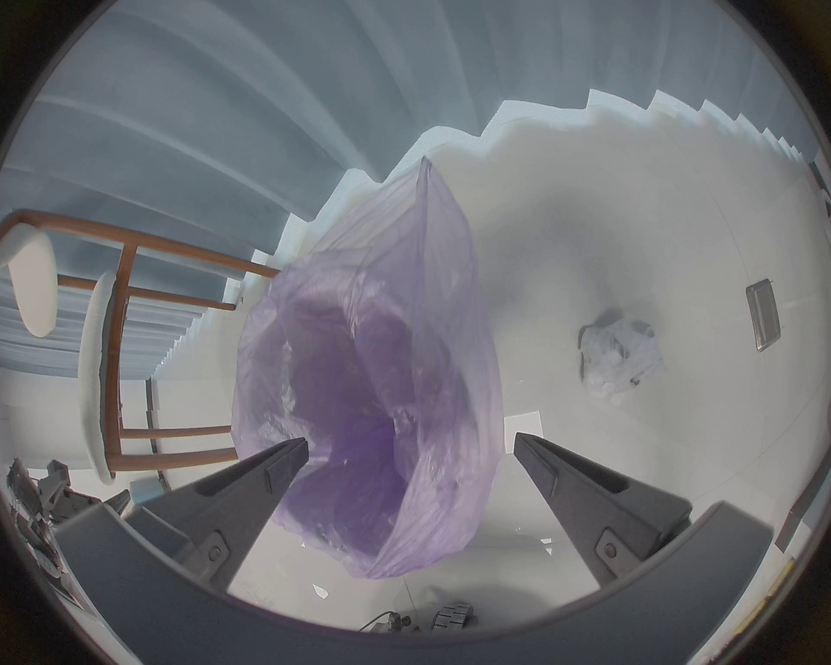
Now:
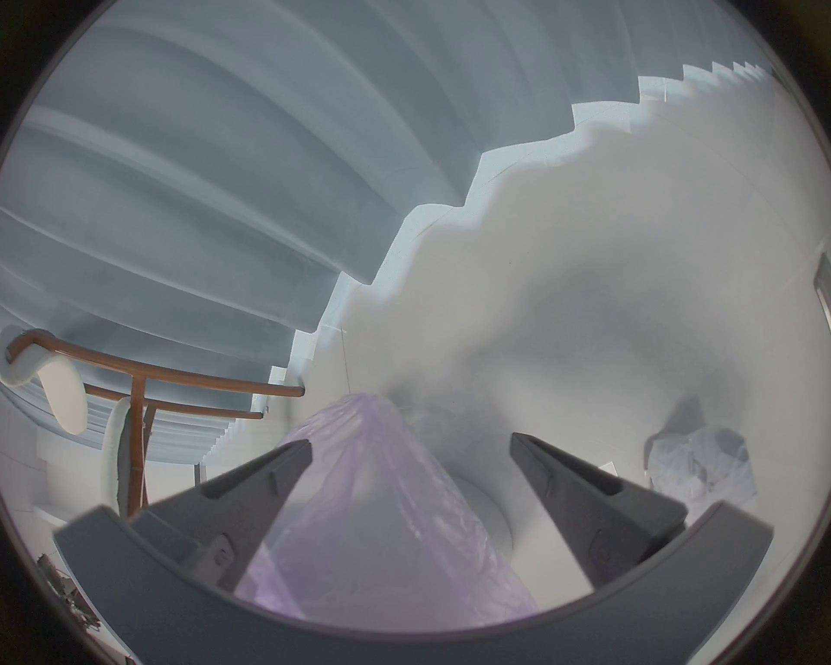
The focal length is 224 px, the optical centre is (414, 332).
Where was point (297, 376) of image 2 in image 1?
[281, 264]
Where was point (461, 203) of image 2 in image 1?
[478, 134]
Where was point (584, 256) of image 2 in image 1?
[561, 198]
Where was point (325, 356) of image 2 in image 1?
[320, 244]
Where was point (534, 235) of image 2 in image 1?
[528, 173]
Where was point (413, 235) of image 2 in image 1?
[426, 149]
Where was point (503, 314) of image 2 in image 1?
[492, 223]
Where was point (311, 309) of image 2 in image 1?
[314, 198]
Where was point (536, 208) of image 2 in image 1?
[535, 155]
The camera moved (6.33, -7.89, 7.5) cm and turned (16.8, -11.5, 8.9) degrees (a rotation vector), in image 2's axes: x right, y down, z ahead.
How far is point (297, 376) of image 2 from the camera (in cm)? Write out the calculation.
Same point in image 1: (281, 264)
Lens distortion: too large to triangulate
Depth by eye ≈ 55.4 cm
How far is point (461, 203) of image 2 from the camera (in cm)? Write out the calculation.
Same point in image 1: (478, 134)
Lens distortion: too large to triangulate
Depth by eye ≈ 33.1 cm
